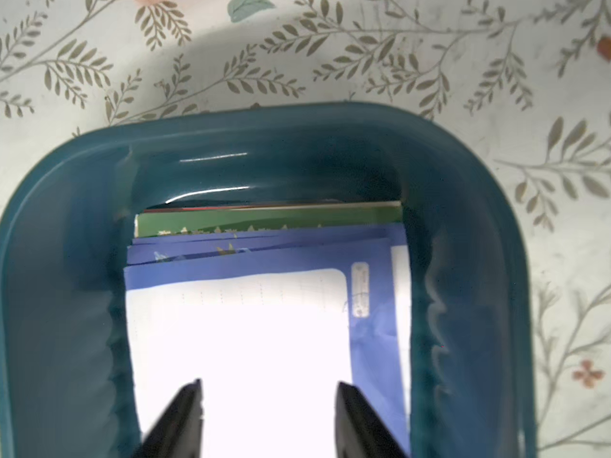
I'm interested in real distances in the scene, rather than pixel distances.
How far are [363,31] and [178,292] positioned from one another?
14.6cm

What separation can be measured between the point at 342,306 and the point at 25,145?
184mm

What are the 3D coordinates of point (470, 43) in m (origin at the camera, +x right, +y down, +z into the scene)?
(0.075, -0.080, 0.155)

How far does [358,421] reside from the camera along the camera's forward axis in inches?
3.19

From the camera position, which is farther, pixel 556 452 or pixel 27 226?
pixel 556 452

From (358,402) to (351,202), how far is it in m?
0.087

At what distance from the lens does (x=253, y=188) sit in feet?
0.509

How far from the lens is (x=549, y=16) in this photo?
15.5 centimetres

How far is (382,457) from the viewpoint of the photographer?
0.074 m

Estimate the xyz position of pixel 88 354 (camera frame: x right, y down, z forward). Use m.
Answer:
(-0.094, 0.050, 0.131)

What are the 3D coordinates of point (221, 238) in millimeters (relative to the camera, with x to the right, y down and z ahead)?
(-40, 4, 149)

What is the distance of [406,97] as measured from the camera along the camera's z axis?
0.515 ft

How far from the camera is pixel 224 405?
0.516 ft

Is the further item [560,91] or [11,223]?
[560,91]

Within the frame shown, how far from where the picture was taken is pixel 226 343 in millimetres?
155

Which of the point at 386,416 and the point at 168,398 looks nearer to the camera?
the point at 386,416

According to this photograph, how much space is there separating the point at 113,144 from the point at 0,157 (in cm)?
12.4

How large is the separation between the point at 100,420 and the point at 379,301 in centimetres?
13.5

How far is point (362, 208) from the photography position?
0.493ft

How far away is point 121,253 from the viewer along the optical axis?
14.6 centimetres

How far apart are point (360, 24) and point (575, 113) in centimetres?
10.4
